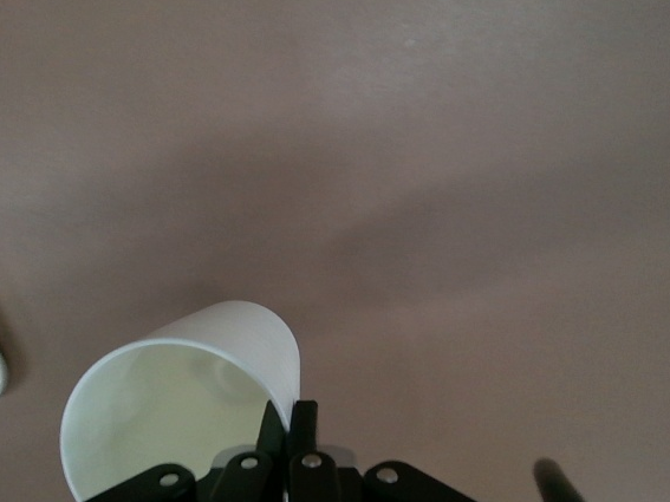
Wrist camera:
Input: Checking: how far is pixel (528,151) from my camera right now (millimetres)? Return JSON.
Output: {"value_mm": 281}
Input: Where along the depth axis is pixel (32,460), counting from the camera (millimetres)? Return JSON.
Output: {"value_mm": 346}
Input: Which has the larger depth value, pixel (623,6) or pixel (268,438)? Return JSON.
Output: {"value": "pixel (623,6)"}
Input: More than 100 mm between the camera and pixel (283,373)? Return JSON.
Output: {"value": true}
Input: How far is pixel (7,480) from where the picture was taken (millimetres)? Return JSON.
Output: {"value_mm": 352}
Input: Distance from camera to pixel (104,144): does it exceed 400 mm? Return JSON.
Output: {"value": false}
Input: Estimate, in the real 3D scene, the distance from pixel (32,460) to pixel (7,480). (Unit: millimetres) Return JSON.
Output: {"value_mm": 31}
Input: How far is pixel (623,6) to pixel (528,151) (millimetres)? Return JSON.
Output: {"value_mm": 89}
